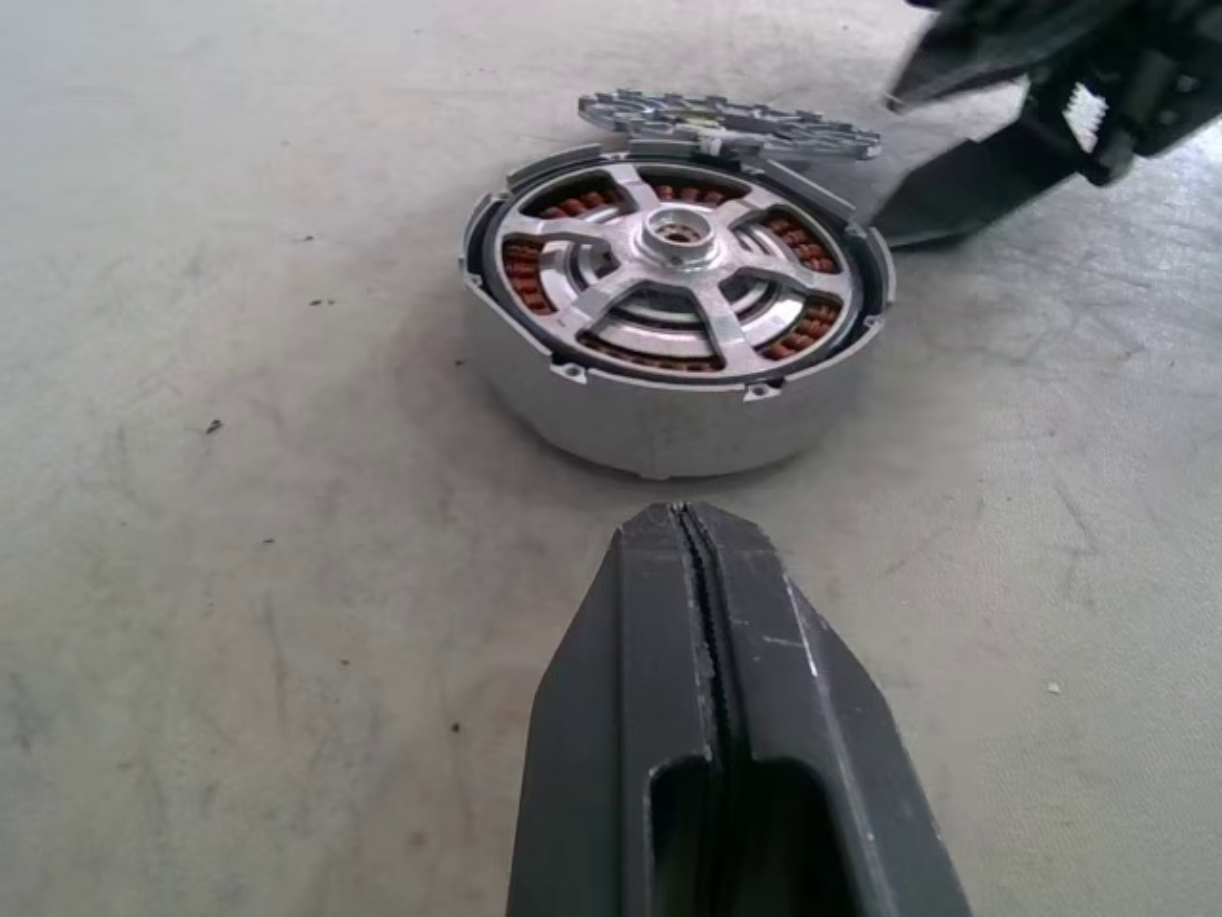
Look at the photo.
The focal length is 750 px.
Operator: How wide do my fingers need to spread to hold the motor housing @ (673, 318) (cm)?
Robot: 8.7 centimeters
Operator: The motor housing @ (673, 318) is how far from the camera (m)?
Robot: 0.152 meters
